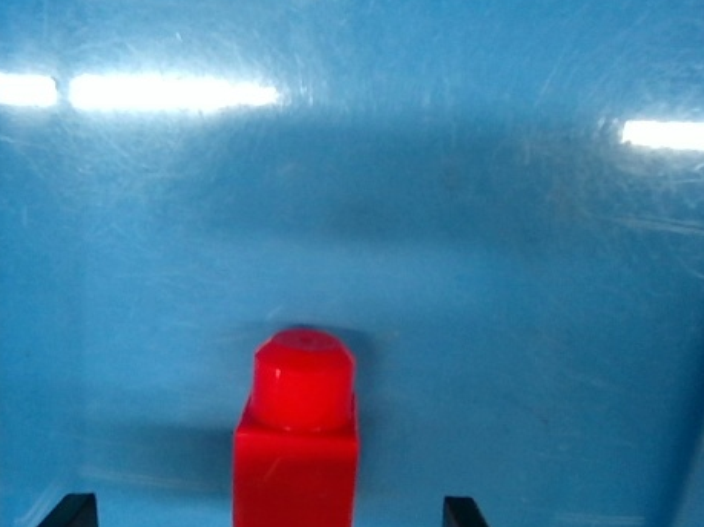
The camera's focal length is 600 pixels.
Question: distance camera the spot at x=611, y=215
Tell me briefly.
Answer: It's 6.6 inches away.

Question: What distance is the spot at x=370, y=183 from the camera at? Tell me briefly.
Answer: Close to 6.4 inches.

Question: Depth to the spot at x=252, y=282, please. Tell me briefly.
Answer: It's about 6.6 inches away.

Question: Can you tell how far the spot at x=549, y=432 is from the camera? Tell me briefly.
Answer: That's 7.1 inches.

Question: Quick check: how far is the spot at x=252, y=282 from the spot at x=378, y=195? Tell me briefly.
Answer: 1.7 inches or so.

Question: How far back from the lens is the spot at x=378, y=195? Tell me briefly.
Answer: The spot at x=378, y=195 sits about 6.5 inches away.

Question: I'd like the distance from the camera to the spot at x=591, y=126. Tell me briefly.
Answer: I'd estimate 6.4 inches.

